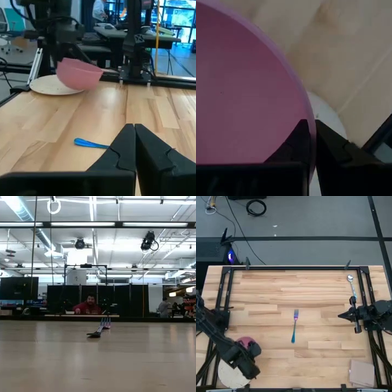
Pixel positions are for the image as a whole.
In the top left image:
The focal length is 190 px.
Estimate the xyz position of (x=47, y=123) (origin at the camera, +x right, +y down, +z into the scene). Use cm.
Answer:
(-11.8, 6.1, 47.0)

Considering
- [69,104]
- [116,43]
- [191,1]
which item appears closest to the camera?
[69,104]

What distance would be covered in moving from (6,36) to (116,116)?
526.3cm

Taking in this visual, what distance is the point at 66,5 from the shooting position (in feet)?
1.642

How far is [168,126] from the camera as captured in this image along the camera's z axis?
47.9 cm

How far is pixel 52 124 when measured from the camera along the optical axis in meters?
0.468

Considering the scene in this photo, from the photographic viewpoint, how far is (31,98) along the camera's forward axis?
0.593 metres

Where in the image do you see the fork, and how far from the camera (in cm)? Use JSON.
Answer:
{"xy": [88, 143], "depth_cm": 40.3}

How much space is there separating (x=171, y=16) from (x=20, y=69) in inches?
199.95

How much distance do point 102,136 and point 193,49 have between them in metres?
5.737

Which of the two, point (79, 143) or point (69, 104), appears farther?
point (69, 104)

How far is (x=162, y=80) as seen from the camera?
30.64 inches

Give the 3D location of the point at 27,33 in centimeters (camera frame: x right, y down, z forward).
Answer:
(-17.1, -15.7, 49.0)

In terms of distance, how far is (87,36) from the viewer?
129.0 cm

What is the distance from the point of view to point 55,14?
19.66 inches

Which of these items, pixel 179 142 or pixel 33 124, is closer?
pixel 179 142

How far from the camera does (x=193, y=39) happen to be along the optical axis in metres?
5.137

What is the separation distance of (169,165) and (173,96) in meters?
0.654

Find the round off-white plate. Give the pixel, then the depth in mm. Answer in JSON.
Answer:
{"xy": [52, 85], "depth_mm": 684}
